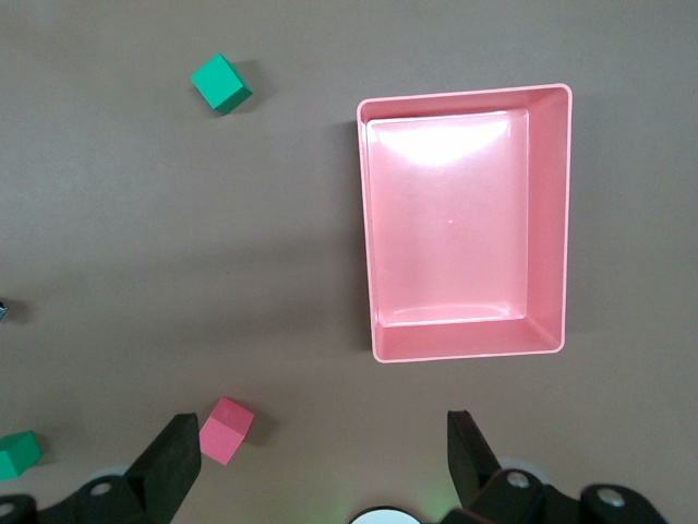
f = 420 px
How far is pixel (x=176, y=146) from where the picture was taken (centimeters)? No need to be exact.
59
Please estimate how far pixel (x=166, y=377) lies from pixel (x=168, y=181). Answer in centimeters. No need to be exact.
31
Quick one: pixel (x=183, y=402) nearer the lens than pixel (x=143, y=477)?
No
